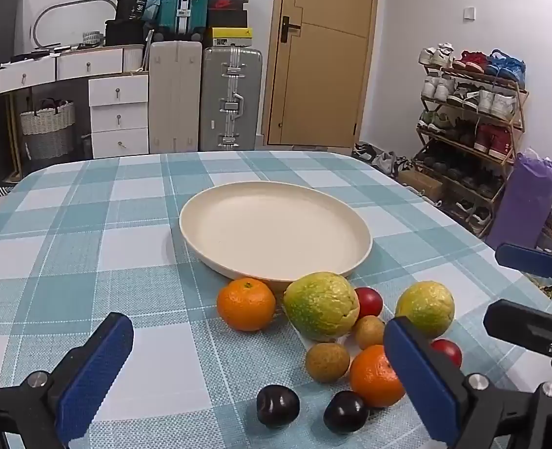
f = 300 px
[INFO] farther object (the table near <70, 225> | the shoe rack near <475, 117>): the shoe rack
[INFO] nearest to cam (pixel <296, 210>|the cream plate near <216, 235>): the cream plate near <216, 235>
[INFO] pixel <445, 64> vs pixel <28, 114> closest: pixel <28, 114>
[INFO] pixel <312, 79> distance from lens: 2387 millimeters
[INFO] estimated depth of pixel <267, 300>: 235 millimeters
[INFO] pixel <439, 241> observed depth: 416 millimeters
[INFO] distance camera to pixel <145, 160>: 574 millimeters
